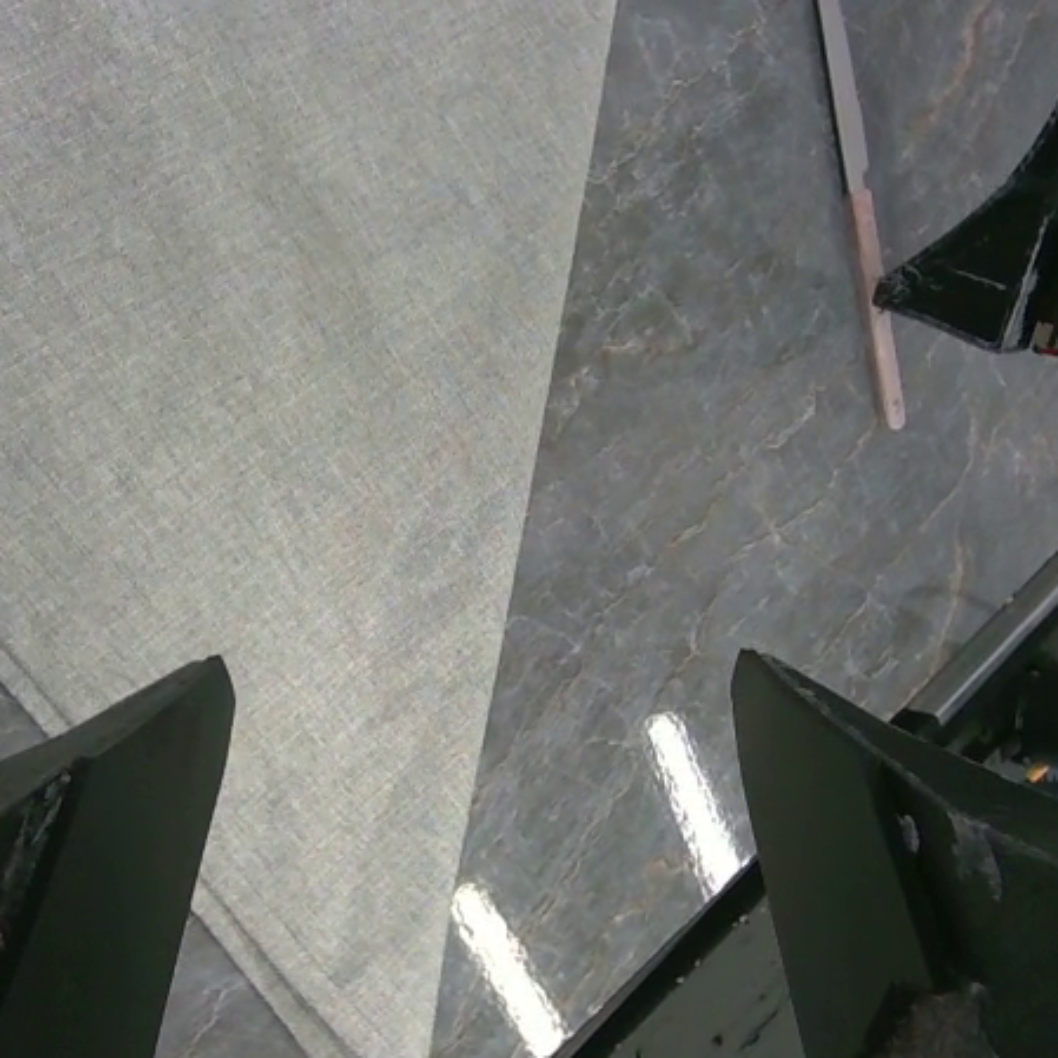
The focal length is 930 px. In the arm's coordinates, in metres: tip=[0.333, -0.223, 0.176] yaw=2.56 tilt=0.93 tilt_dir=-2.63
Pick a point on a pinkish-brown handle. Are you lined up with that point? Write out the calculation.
Pinkish-brown handle: at (870, 260)
Spot straight below the gripper: (212, 583)
Offset right in the picture ≈ 0.320 m
Offset up in the picture ≈ 0.135 m
Picture right, in the arm's axes = (cos(yaw), sin(yaw)) = (cos(2.56), sin(2.56)) = (-0.836, 0.549)
Picture up, in the arm's axes = (-sin(yaw), cos(yaw)) = (-0.549, -0.836)
Move = offset right × picture right + offset up × picture up = 0.320 × (-0.836, 0.549) + 0.135 × (-0.549, -0.836) = (-0.342, 0.063) m
New position = tip + move = (0.333, -0.223) + (-0.342, 0.063) = (-0.009, -0.160) m
Length of the move = √((-0.342)² + 0.063²) = 0.348 m
Lined up (within 0.02 m)? 0.348 ≥ 0.02, so no
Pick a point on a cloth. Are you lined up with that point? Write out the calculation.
Cloth: at (149, 302)
Spot straight below the gripper: (212, 583)
Offset right in the picture ≈ -0.017 m
Offset up in the picture ≈ 0.084 m
Picture right, in the arm's axes = (cos(yaw), sin(yaw)) = (cos(2.56), sin(2.56)) = (-0.836, 0.549)
Picture up, in the arm's axes = (-sin(yaw), cos(yaw)) = (-0.549, -0.836)
Move = offset right × picture right + offset up × picture up = -0.017 × (-0.836, 0.549) + 0.084 × (-0.549, -0.836) = (-0.032, -0.080) m
New position = tip + move = (0.333, -0.223) + (-0.032, -0.080) = (0.301, -0.303) m
Length of the move = √((-0.032)² + (-0.080)²) = 0.086 m
Lined up (within 0.02 m)? 0.086 ≥ 0.02, so no
